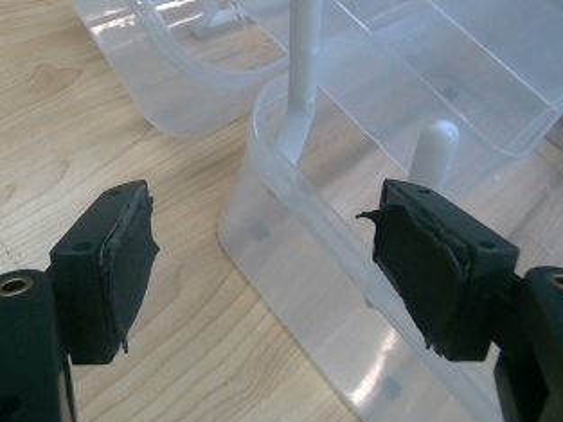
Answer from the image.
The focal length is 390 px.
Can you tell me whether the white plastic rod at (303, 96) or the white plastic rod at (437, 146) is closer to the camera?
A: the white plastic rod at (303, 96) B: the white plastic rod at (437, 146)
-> B: the white plastic rod at (437, 146)
